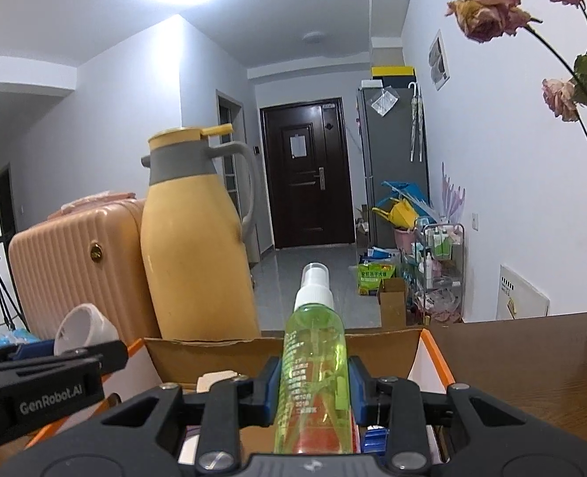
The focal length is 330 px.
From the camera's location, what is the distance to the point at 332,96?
168.63 inches

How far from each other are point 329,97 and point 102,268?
4.458 m

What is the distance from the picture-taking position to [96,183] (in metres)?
2.778

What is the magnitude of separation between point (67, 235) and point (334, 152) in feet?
14.127

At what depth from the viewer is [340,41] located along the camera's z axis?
11.457 feet

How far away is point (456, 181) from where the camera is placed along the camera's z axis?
1.845 m

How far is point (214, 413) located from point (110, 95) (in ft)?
11.188

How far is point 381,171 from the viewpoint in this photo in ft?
9.023

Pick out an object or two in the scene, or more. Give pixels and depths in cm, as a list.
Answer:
- green spray bottle (316,362): 12.1 cm
- brown table (534,373): 28.1 cm
- tape (81,328): 18.3 cm

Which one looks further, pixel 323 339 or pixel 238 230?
pixel 238 230

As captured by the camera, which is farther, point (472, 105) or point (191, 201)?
point (472, 105)

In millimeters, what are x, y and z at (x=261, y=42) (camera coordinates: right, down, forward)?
(-404, -2361, 3405)

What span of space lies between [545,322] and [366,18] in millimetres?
3560

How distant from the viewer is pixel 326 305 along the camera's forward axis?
155 millimetres

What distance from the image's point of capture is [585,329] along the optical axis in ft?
1.104

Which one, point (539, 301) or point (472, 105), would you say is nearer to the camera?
point (539, 301)

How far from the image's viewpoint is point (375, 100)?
8.695ft

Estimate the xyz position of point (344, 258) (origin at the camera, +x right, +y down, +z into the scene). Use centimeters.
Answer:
(61.6, 24.5, 398.9)
